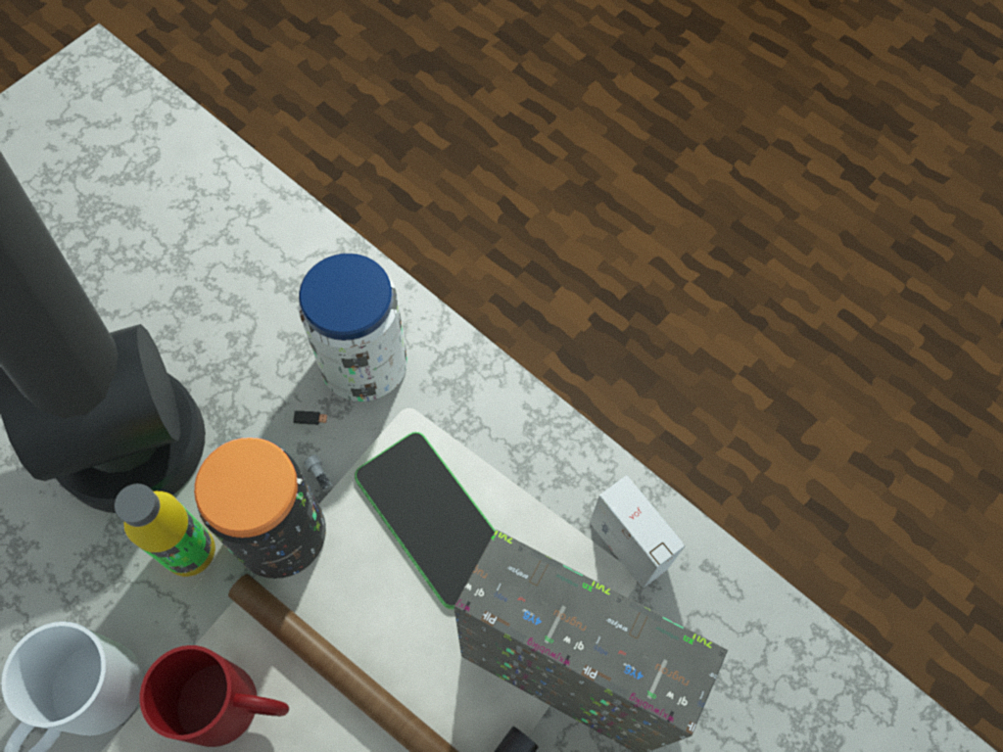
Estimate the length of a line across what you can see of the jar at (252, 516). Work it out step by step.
True size ≈ 8.0 cm
Opposite edges: (224, 545), (299, 470)
Size in the image = √((299 − 224)² + (545 − 470)²) = 106 px
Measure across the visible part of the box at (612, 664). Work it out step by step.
True size ≈ 16.8 cm
Opposite edges: (465, 588), (702, 711)
Size in the image = √((702 − 465)² + (711 − 588)²) = 267 px
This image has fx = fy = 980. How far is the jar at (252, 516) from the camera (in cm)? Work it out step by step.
Depth = focal length × true size ÷ size in the image = 980 × 8.0 ÷ 106 = 74.0 cm
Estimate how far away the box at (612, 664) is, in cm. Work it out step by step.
Depth = focal length × true size ÷ size in the image = 980 × 16.8 ÷ 267 = 61.7 cm
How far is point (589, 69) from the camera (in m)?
2.139
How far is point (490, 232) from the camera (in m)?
1.967
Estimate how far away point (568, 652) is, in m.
0.628
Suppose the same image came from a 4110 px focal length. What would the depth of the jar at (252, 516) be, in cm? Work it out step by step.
Depth = focal length × true size ÷ size in the image = 4110 × 8.0 ÷ 106 = 310.2 cm
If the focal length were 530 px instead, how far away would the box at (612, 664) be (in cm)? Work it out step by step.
Depth = focal length × true size ÷ size in the image = 530 × 16.8 ÷ 267 = 33.3 cm
